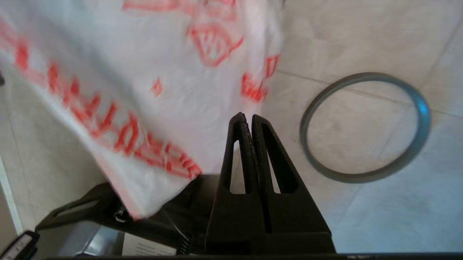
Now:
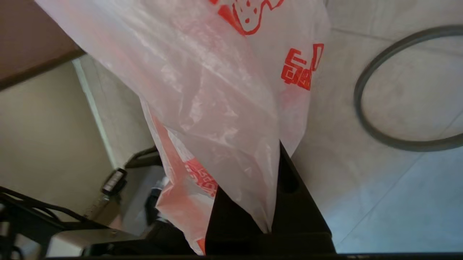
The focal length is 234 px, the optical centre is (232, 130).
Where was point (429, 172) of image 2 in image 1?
[368, 203]
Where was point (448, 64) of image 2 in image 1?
[372, 104]
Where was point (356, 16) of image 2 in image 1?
[296, 60]
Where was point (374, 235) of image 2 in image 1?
out of view
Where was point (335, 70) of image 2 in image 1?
[282, 109]
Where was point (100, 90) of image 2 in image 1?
[10, 132]
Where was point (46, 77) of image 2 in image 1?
out of view
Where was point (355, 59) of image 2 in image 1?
[298, 99]
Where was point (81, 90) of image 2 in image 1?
out of view
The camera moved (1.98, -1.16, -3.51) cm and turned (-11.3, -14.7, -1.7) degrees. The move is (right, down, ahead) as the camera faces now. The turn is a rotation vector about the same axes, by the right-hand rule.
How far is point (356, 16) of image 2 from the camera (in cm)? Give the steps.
In image 1: (296, 60)
Lens distortion: small
Without the rotation = (296, 60) rotated by (11.3, 14.7, 1.7) degrees = (380, -4)
Parallax in x = 380 - 356 = 24 px
Pixels from centre = 380 - 232 = 148 px
Depth = (focal length × move right - pixels from centre × move ahead) / parallax = (234 × 1.98 - 148 × (-3.51)) / 24 = (463.32 - (-519.48)) / 24 = 982.8 / 24 = 40.9 cm
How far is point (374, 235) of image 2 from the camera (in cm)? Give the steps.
In image 1: out of view, so can't triangulate
Estimated depth ≈ 73.5 cm
